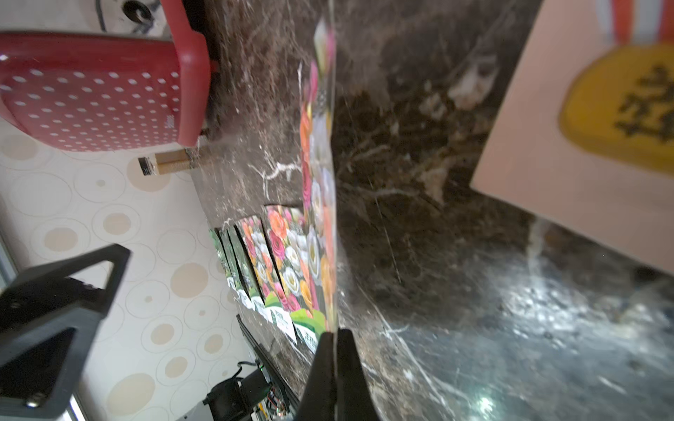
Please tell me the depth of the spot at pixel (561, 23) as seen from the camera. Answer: ~2.4 in
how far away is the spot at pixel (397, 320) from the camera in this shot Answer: ~5.9 in
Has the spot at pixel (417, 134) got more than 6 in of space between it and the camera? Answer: no
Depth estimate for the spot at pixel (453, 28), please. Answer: ~3.2 in
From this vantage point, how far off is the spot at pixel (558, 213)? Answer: ~2.8 in
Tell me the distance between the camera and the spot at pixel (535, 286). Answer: ~3.3 in
